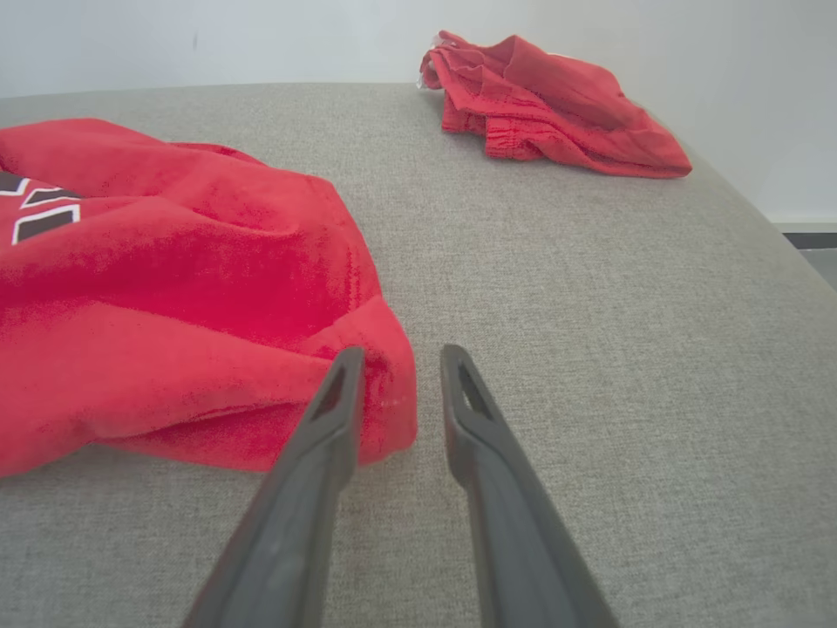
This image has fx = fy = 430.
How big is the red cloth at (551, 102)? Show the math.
Actual size ≈ 16.6 cm
Edges: (427, 85), (650, 117)
Size in pixels = √((650 − 427)² + (117 − 85)²) = 225 px
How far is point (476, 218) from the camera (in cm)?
24.3
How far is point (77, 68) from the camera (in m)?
0.49
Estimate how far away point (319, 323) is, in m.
0.18
